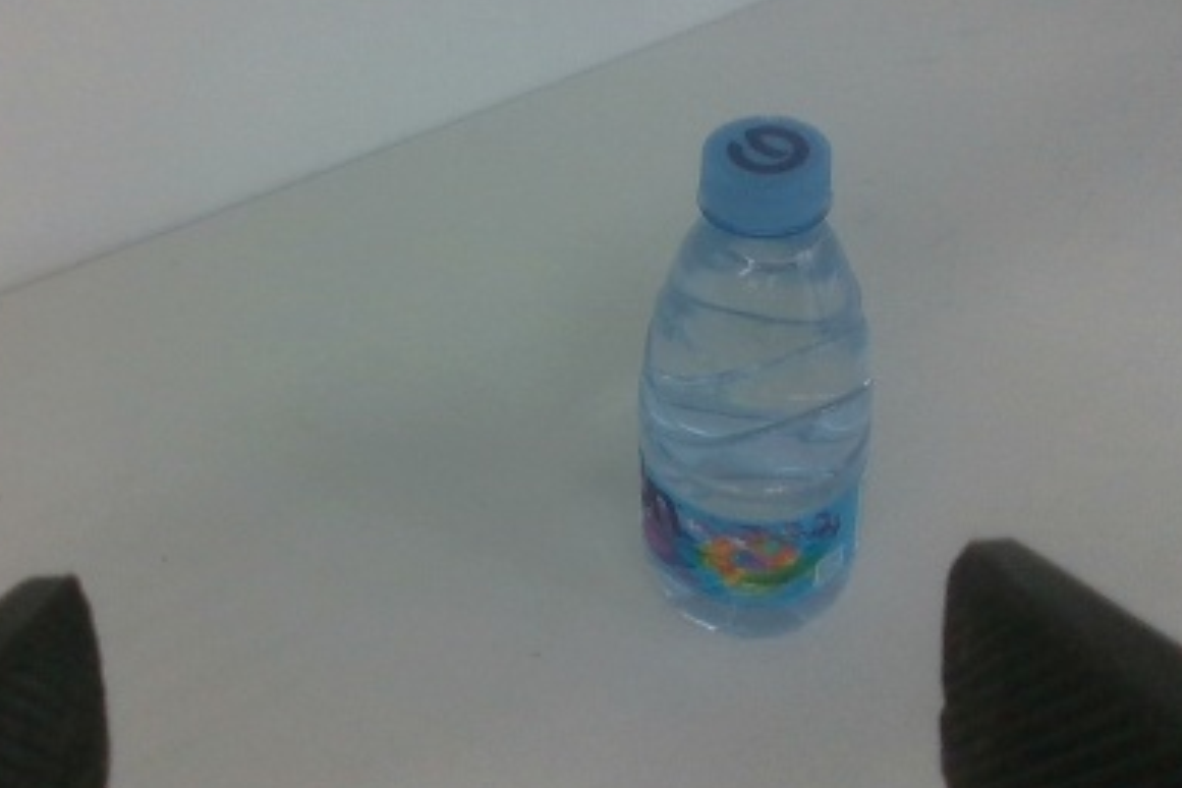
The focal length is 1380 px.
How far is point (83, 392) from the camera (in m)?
0.534
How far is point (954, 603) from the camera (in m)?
0.116
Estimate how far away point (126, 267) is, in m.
0.595
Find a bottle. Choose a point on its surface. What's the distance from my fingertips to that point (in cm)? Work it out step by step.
Where the fingertips would meet: pixel (538, 664), depth ≈ 11.9 cm
Bottle: pixel (752, 383), depth ≈ 34.2 cm
Forward = object depth − fingertip depth = 34.2 − 11.9 = 22.3 cm
Right of the fingertips ≈ 6.1 cm
Down from the fingertips ≈ -1.2 cm
Straight-line distance = √(forward² + right² + down²) = √(22.3² + 6.1² + (-1.2)²) = 23.2 cm
